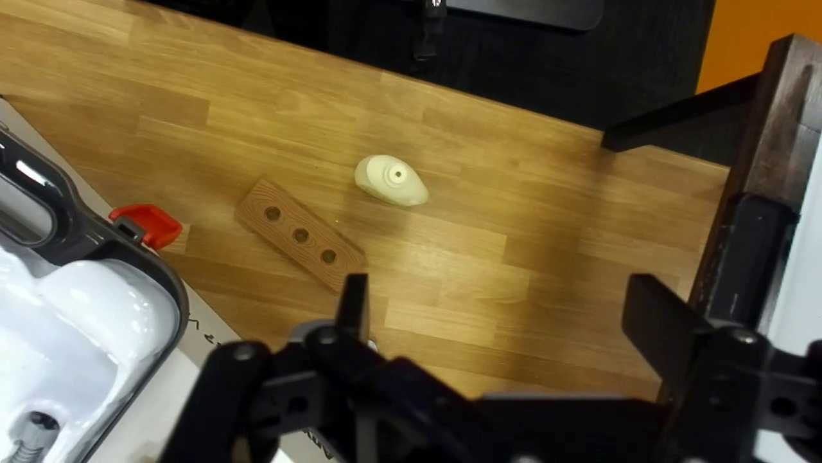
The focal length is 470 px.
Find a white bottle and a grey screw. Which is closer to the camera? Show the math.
White bottle: at (386, 177), depth ≈ 34.5 cm
Grey screw: at (743, 335), depth ≈ 11.5 cm
Depths: 11.5 < 34.5
Closer: grey screw
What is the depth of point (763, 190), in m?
0.260
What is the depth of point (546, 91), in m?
1.226
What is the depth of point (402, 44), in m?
1.153
